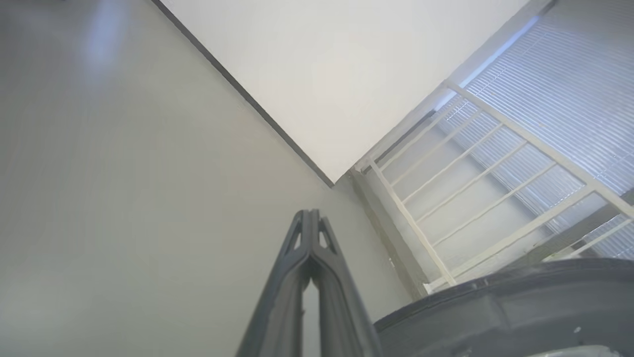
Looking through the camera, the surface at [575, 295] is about 20 cm away.
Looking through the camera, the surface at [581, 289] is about 20 cm away.
